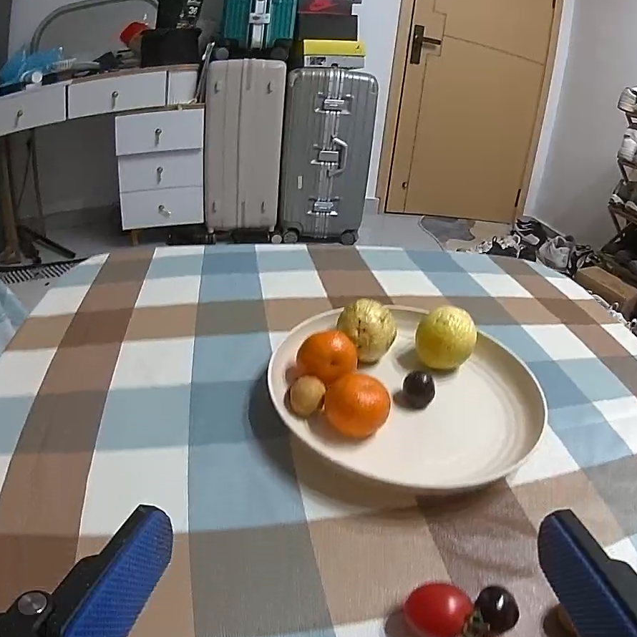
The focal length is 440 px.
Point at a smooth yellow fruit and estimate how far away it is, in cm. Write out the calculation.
Pixel: (446, 332)
Endpoints: (421, 358), (471, 317)
Apparent span = sqrt((471 - 421)**2 + (358 - 317)**2) = 65 px
True span ~ 5.2 cm
Distance from the camera = focal length * true span / apparent span = 440 * 5.2 / 65 = 35.2 cm
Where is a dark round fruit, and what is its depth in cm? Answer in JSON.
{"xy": [494, 607], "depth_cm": 17.9}
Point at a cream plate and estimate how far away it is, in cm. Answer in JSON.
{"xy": [487, 416], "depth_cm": 31.7}
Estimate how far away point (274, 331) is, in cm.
38.3
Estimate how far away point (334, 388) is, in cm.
27.4
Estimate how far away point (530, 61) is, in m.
1.85
